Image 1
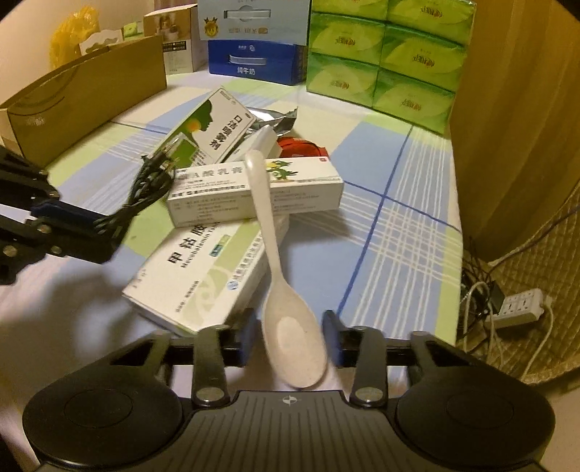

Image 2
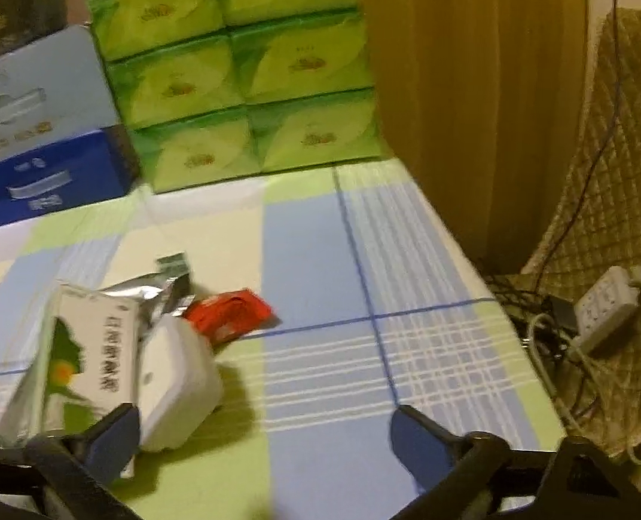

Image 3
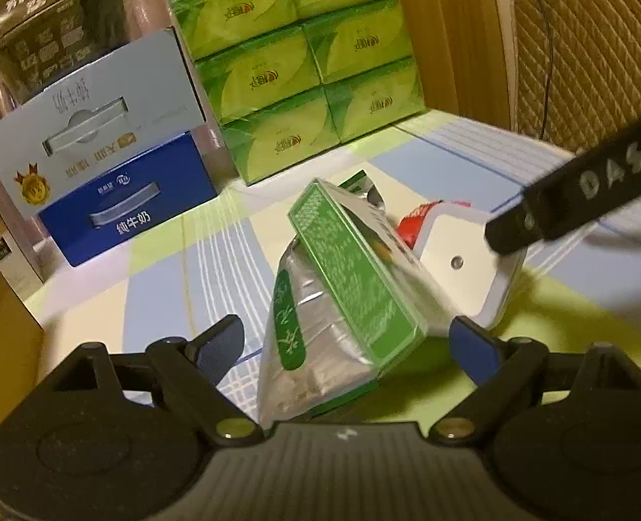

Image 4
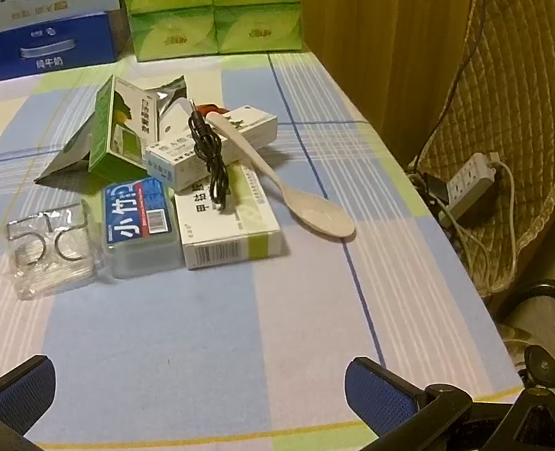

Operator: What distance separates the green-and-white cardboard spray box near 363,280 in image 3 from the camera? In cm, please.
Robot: About 16.0 centimeters.
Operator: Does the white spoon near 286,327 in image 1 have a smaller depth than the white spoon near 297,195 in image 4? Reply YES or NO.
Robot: YES.
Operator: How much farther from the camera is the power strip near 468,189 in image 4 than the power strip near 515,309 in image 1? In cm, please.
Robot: 36.9 centimeters.
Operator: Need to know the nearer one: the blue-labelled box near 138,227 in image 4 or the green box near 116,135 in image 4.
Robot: The blue-labelled box.
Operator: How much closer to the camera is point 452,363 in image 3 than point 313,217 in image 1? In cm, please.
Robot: 5.2 centimeters.
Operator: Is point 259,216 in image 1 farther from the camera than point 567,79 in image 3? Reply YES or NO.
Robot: NO.
